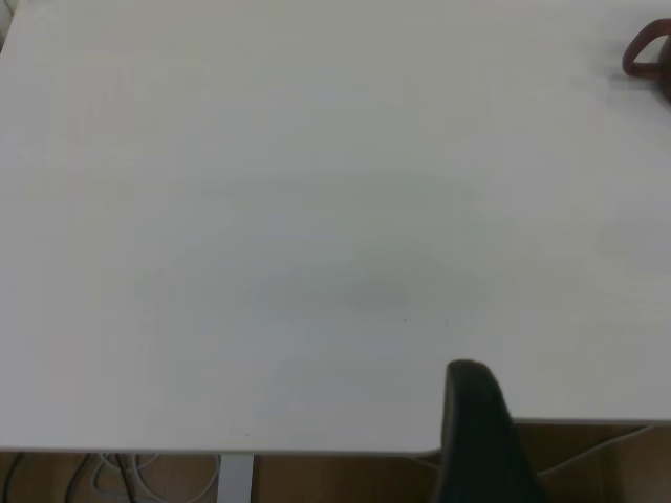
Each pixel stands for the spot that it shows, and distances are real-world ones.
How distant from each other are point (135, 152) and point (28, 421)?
241 millimetres

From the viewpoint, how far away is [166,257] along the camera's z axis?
0.527 m

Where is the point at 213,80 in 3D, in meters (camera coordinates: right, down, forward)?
(-0.122, -0.169, 0.608)

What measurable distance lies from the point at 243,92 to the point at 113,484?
878mm

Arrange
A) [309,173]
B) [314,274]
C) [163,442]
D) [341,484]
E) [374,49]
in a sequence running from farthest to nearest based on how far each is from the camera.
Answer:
1. [341,484]
2. [374,49]
3. [309,173]
4. [314,274]
5. [163,442]

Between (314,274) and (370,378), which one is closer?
(370,378)

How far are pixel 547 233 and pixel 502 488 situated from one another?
46.5 centimetres

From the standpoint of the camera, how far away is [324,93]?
59.6 cm

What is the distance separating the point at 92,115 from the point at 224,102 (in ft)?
0.397

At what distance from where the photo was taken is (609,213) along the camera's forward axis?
1.733 ft

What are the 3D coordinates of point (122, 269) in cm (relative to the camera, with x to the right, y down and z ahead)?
(-17.9, 0.9, 52.3)

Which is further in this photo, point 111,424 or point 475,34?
point 475,34

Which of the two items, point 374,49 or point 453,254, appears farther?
point 374,49

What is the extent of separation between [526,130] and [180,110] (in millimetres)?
313

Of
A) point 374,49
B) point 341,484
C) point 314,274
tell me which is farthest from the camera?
point 341,484

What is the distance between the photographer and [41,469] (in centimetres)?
120.4

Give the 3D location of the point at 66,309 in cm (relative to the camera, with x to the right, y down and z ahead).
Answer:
(-21.7, 4.0, 50.9)

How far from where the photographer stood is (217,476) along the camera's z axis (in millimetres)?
1176

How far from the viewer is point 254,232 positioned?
53.4cm

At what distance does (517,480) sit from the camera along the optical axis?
0.087 meters

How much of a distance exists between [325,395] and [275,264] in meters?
0.116

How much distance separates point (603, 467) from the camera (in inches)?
45.93

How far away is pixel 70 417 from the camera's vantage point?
471 millimetres
